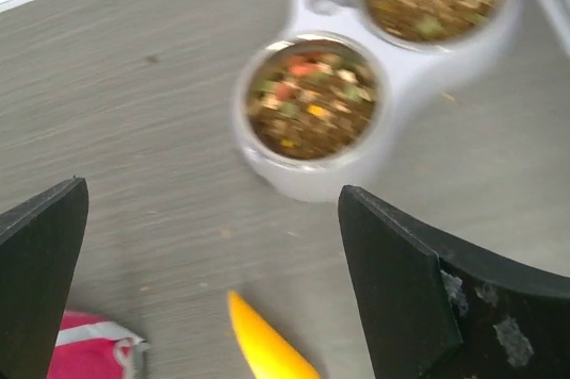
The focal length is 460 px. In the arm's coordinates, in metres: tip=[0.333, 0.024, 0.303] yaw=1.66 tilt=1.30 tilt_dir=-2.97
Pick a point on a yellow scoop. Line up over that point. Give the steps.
Yellow scoop: at (286, 375)
Going straight down, the gripper lands at: (307, 287)
Offset right in the image ≈ -0.014 m
Offset up in the image ≈ -0.068 m
Image right, in the arm's axes = (cos(yaw), sin(yaw)) = (cos(1.66), sin(1.66)) = (-0.089, 0.996)
Image up, in the arm's axes = (-sin(yaw), cos(yaw)) = (-0.996, -0.089)
Move = offset right × image right + offset up × image up = -0.014 × (-0.089, 0.996) + (-0.068) × (-0.996, -0.089) = (0.069, -0.008) m
Target = tip + move = (0.333, 0.024) + (0.069, -0.008) = (0.402, 0.016) m
Distance to move = √(0.069² + (-0.008)²) = 0.069 m
Lined up to begin with (within 0.02 m)? 0.069 ≥ 0.02, so no
